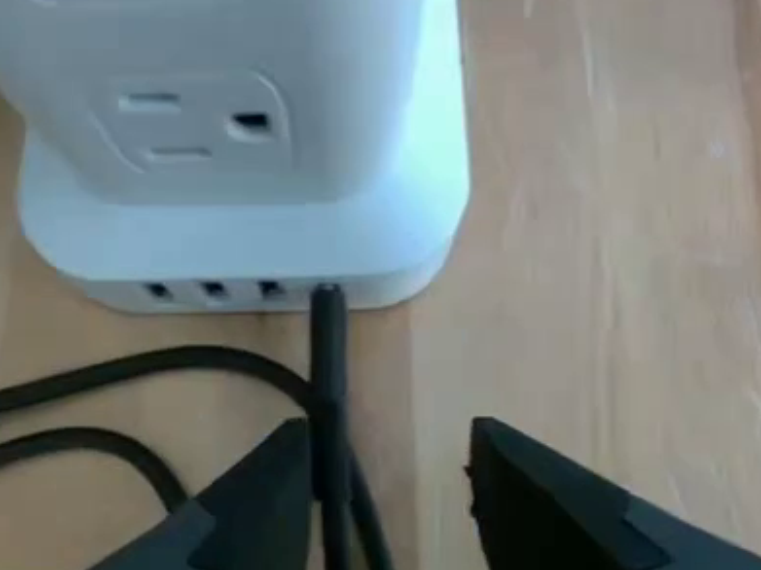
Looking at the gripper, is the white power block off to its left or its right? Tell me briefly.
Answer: Left, judging by the image.
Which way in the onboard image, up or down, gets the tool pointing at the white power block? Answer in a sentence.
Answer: Shift up, then it points at the white power block.
